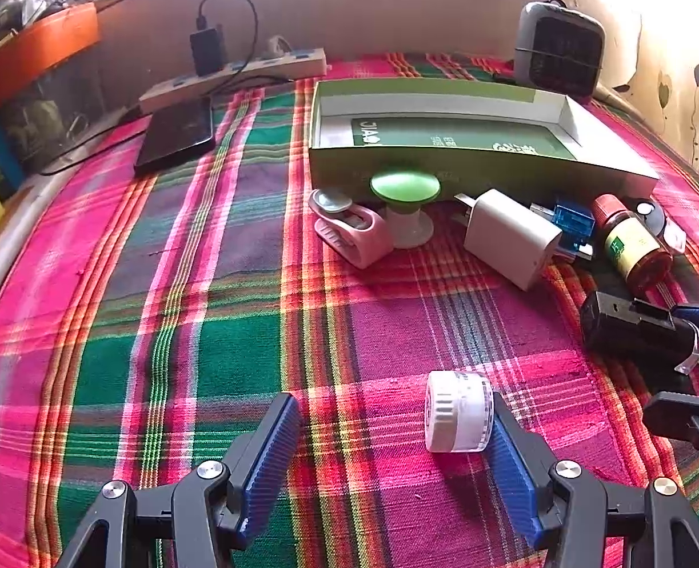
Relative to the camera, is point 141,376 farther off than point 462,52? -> no
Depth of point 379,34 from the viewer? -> about 44.8cm
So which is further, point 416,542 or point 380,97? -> point 380,97
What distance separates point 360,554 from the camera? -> about 8.8cm
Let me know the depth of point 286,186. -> about 22.0cm
